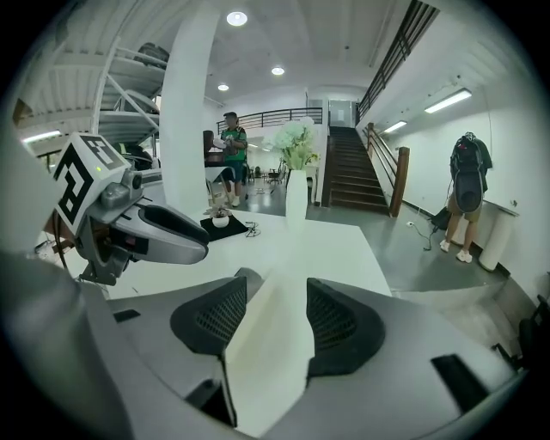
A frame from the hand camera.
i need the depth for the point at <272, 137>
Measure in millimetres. Looks like 335 mm.
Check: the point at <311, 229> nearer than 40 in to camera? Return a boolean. True
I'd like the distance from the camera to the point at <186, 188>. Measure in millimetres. 830 mm or so.
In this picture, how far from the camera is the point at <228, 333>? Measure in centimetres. I'd say 6.7 cm.
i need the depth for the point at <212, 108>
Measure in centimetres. 528.8 cm or so.
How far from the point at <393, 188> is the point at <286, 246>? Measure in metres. Somewhere around 2.938 m.
